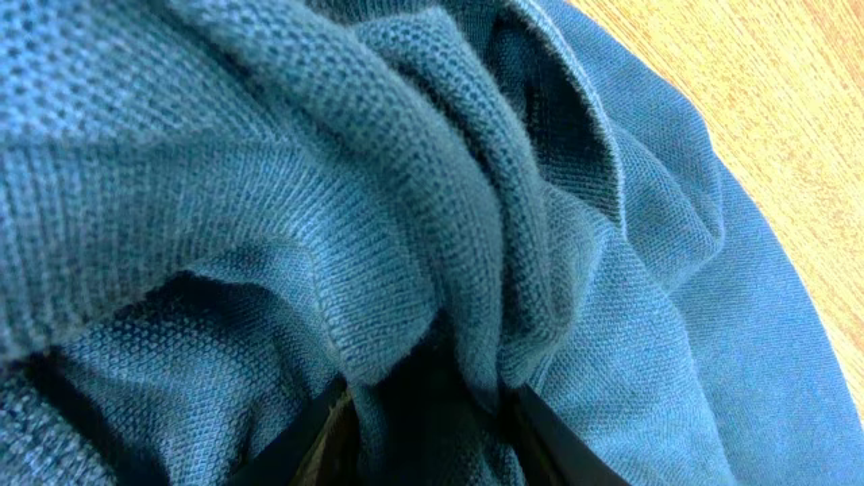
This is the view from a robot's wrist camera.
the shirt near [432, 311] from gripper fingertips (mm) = 23
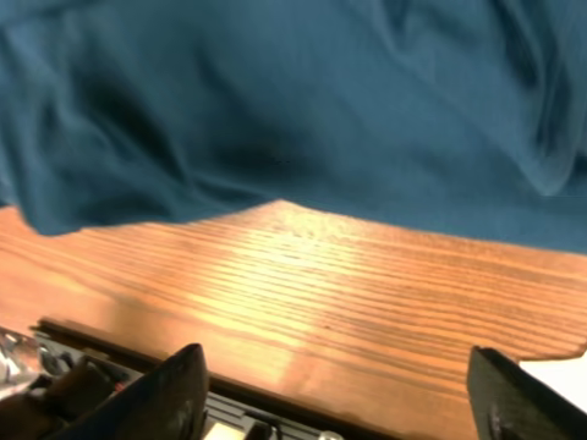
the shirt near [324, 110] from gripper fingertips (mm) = 189
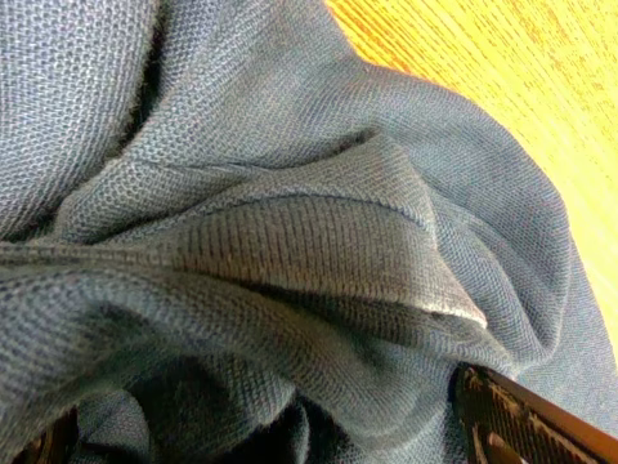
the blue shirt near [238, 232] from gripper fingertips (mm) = 38
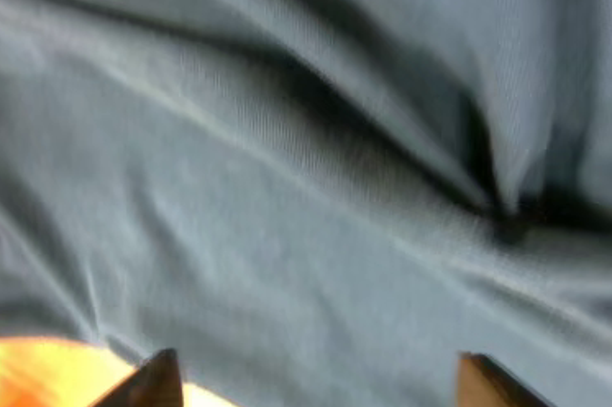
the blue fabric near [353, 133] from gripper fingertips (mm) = 113
